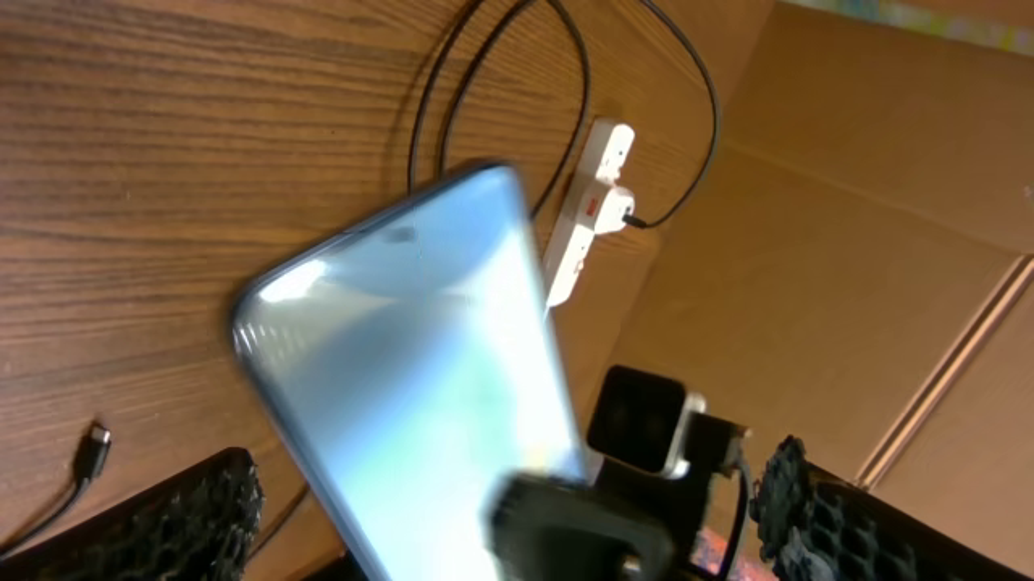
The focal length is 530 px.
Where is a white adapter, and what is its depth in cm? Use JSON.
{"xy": [598, 202], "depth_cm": 51.1}
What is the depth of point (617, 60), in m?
0.498
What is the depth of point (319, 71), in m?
0.268
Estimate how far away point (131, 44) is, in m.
0.202
